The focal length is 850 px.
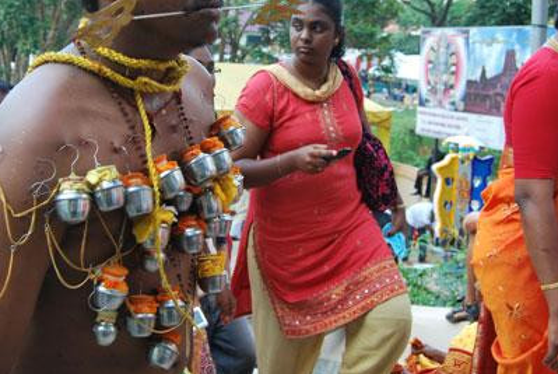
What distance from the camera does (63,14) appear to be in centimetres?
2181

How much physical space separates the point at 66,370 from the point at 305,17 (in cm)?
251

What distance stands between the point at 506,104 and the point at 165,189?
157cm

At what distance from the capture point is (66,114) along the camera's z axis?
5.55 ft

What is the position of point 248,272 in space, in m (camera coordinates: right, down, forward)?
(-0.15, 0.42, 4.19)

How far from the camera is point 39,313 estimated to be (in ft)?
5.89

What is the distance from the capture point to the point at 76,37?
5.77ft

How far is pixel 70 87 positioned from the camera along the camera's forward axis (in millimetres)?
1747

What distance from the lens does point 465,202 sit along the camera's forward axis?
11.2 meters

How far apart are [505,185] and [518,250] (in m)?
0.23

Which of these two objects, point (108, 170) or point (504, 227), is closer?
point (108, 170)

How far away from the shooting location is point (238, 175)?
7.15ft

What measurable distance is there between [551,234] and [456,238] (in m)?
8.73

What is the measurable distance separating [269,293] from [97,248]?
233 centimetres

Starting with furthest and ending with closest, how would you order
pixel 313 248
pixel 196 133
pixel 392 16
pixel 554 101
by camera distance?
pixel 392 16 > pixel 313 248 > pixel 554 101 > pixel 196 133

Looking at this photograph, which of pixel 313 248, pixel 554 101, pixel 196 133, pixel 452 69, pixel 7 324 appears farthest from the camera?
pixel 452 69

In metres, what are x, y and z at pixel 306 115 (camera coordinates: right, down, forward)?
(0.13, -0.33, 3.96)

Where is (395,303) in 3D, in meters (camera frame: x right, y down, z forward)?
(0.52, 0.52, 3.84)

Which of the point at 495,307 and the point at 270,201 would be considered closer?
the point at 495,307

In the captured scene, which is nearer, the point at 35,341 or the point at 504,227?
the point at 35,341

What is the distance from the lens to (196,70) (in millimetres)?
2365

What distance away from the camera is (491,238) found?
119 inches

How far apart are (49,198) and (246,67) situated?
14153 millimetres
